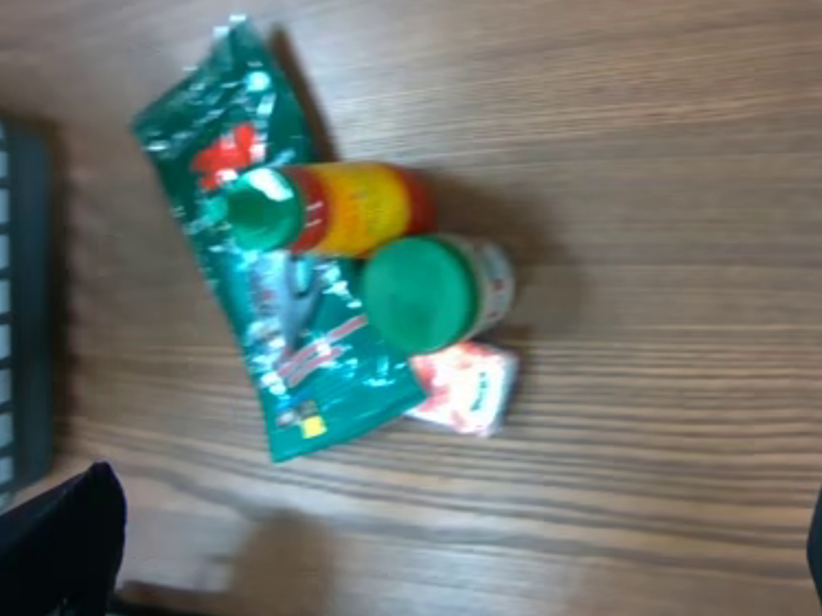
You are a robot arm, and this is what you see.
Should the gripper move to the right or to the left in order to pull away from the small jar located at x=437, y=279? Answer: Right.
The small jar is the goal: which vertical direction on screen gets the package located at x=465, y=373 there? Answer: Up.
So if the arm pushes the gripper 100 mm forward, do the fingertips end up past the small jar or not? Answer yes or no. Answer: No.
